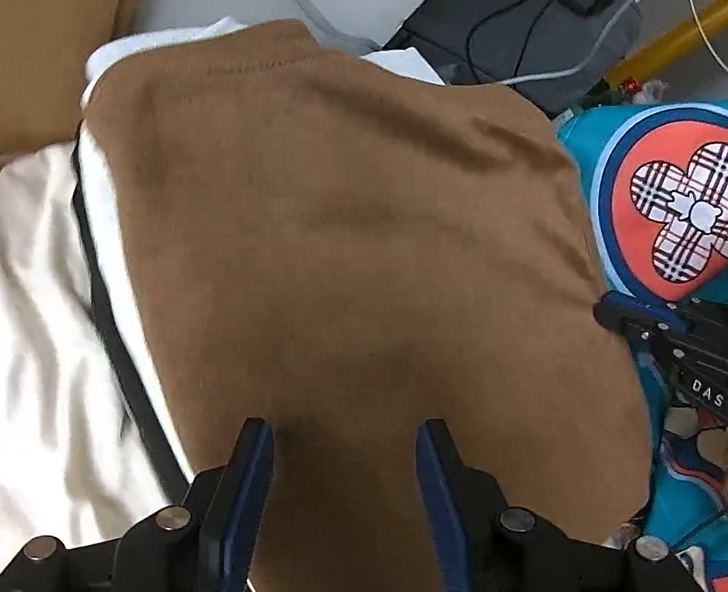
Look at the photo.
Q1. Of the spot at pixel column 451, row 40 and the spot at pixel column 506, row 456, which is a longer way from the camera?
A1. spot at pixel column 451, row 40

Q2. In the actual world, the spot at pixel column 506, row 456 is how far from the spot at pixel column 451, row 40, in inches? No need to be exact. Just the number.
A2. 20

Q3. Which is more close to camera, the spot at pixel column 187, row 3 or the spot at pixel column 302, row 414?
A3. spot at pixel column 302, row 414

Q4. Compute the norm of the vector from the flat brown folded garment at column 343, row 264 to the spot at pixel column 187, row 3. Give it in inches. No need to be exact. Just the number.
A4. 7

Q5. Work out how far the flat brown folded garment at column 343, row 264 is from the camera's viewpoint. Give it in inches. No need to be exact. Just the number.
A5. 7

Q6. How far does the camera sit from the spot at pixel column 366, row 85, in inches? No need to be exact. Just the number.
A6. 8

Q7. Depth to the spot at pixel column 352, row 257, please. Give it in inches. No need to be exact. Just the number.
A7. 7

